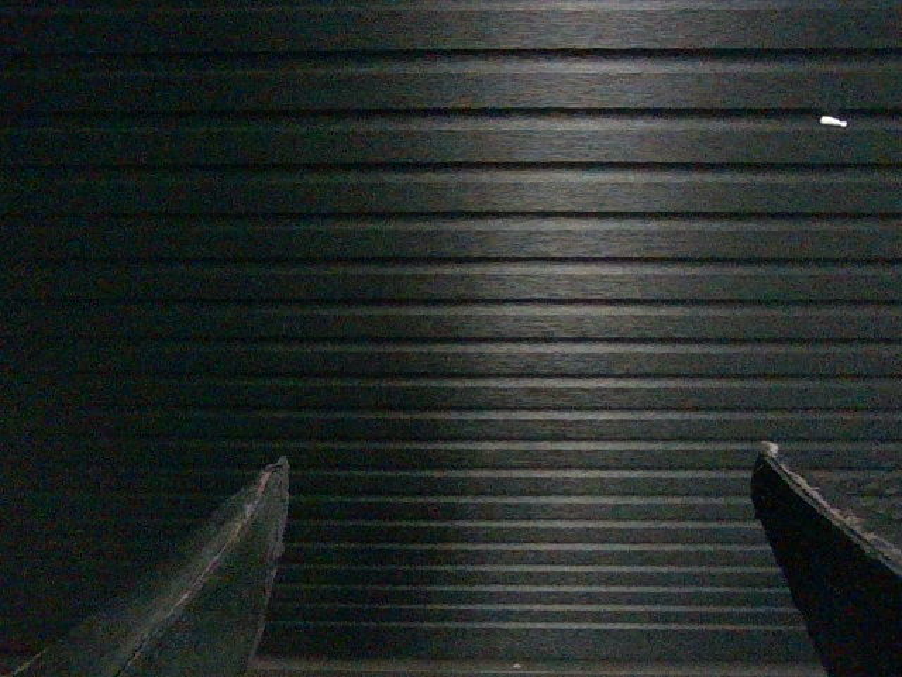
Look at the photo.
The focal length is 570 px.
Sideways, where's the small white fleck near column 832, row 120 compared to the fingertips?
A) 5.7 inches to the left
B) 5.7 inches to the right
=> B
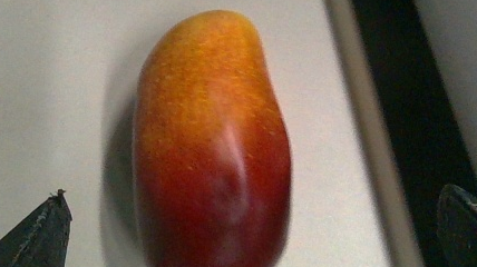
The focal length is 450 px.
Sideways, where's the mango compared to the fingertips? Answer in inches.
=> 0.3 inches to the left.
